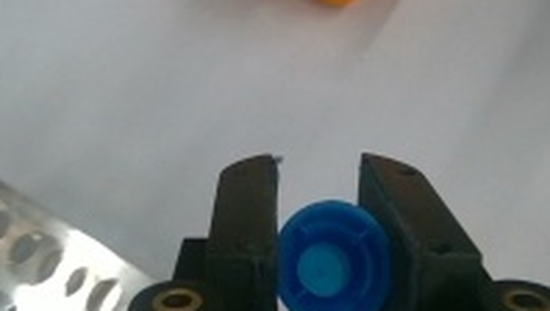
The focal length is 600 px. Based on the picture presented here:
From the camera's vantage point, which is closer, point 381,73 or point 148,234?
point 148,234

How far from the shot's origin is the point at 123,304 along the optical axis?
0.644ft

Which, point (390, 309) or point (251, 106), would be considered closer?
point (390, 309)

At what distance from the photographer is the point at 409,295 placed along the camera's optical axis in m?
0.08

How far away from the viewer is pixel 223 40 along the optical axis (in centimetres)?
31.5

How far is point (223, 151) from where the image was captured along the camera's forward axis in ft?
0.96

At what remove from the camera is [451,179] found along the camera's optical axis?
0.29 metres

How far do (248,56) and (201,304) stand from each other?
252mm

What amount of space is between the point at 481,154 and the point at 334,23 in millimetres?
101

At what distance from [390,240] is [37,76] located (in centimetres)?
26.3

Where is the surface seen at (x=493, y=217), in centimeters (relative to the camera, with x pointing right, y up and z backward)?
(10.3, -3.0, -28.6)

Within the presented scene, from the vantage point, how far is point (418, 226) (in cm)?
8.5

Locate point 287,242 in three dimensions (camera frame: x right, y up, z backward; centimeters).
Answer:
(0.2, -1.3, -8.9)

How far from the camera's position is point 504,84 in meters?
0.31

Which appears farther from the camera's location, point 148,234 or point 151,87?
point 151,87

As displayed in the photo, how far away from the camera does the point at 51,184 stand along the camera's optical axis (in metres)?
0.28

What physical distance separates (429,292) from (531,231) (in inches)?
9.03
